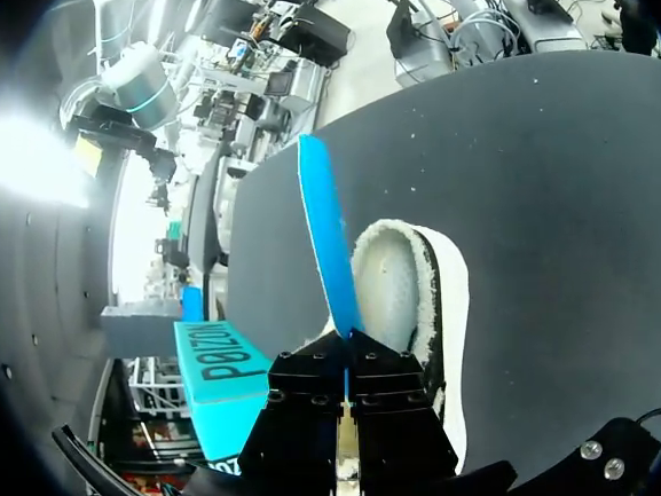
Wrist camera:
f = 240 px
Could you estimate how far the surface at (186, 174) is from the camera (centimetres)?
The depth is 444 cm.

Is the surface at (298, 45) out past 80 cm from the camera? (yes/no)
yes

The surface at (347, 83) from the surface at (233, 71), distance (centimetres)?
Somewhere around 113 cm.

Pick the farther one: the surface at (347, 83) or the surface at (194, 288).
It would be the surface at (347, 83).

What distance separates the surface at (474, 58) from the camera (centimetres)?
Close to 55 cm.

